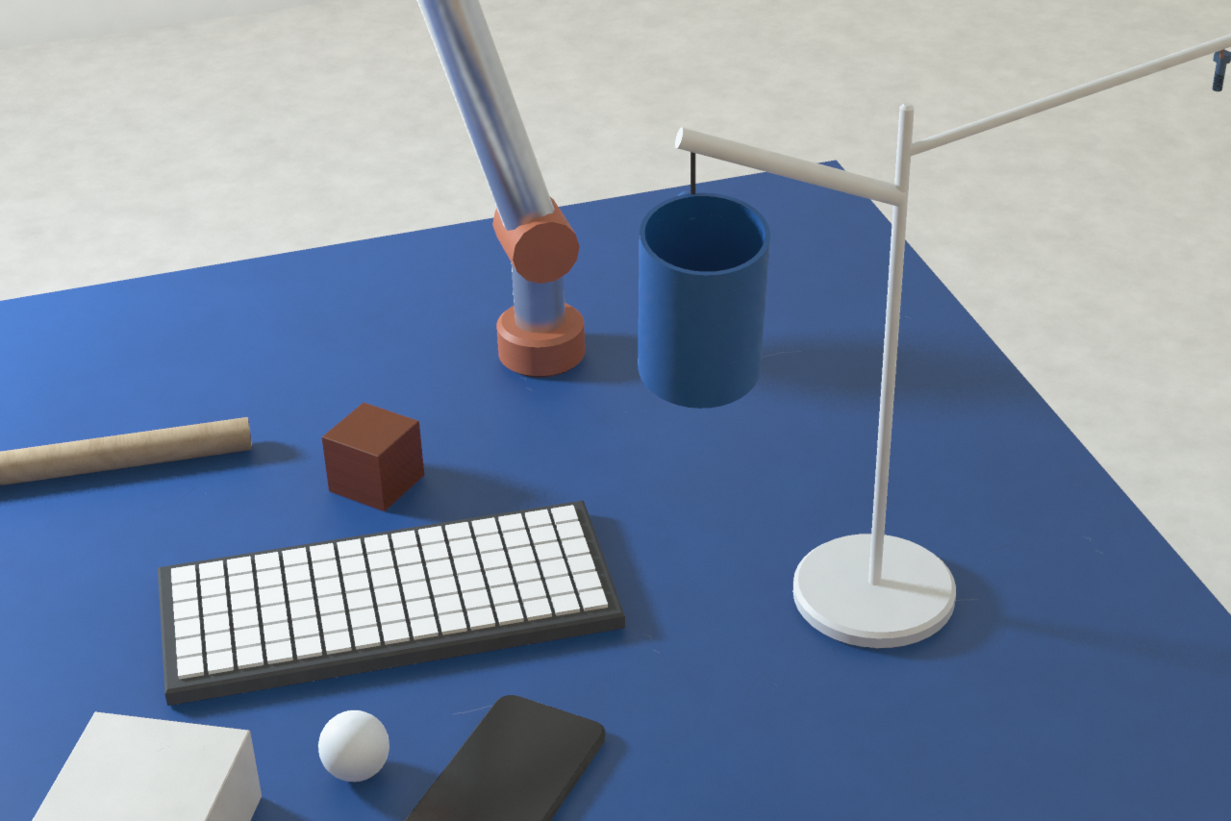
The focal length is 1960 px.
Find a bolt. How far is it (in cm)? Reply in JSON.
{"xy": [1220, 69], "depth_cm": 112.5}
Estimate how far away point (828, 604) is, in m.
1.299
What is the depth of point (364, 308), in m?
1.646
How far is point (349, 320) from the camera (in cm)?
163.1
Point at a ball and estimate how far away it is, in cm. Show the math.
Position in the image: (354, 746)
Opposite edges: (318, 746), (389, 746)
Apparent size = 389 - 318 = 71 px
Real size ≈ 4.2 cm
Depth = focal length * real size / apparent size = 1960 * 4.2 / 71 = 115.9 cm
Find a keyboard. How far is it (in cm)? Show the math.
Position in the image: (382, 601)
Opposite edges: (162, 636), (605, 561)
Apparent size = sqrt((605 - 162)^2 + (636 - 561)^2) = 449 px
Real size ≈ 30.0 cm
Depth = focal length * real size / apparent size = 1960 * 30.0 / 449 = 131.0 cm
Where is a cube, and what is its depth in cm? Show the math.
Position in the image: (373, 456)
Opposite edges: (322, 439), (423, 473)
Apparent size = sqrt((423 - 322)^2 + (473 - 439)^2) = 107 px
Real size ≈ 8.1 cm
Depth = focal length * real size / apparent size = 1960 * 8.1 / 107 = 148.4 cm
